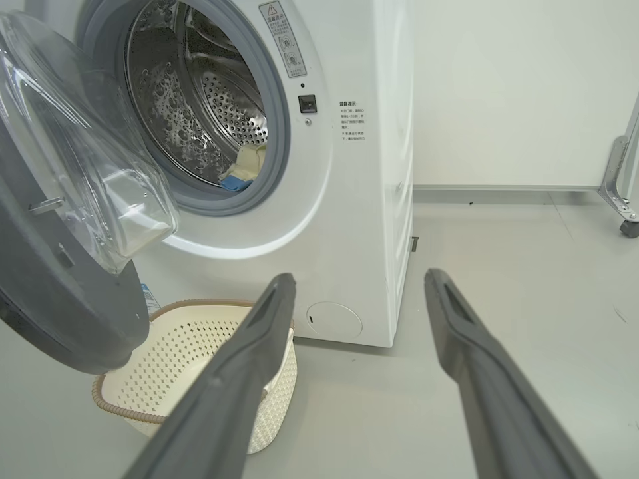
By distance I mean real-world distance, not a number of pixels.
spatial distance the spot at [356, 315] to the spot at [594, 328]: 19 inches.
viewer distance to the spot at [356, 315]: 23 inches.
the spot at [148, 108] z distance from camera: 27 inches.
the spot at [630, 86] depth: 30 inches.
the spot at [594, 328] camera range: 23 inches.
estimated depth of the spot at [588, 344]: 22 inches.
